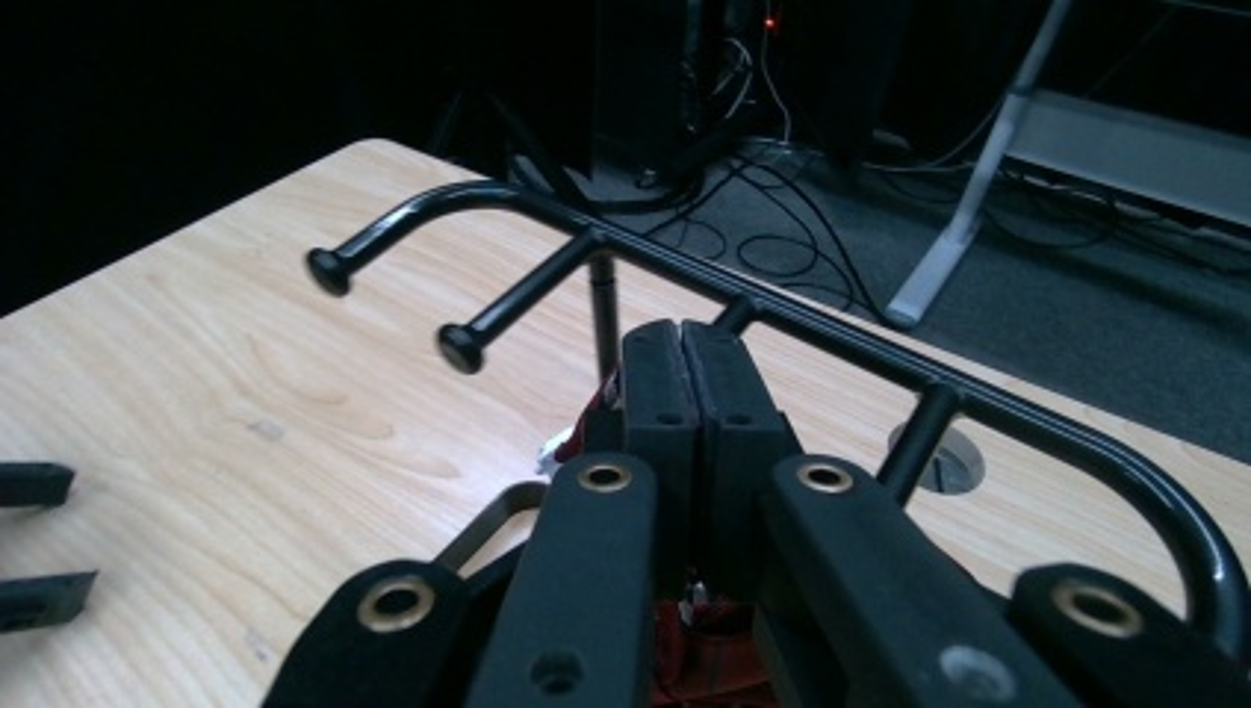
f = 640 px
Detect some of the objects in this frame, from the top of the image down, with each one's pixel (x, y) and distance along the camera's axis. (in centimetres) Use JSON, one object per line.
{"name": "black cable", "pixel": [1099, 210], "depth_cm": 164.4}
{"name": "grey metal table leg", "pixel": [916, 296], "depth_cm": 136.6}
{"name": "black metal rack", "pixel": [697, 467], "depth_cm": 10.3}

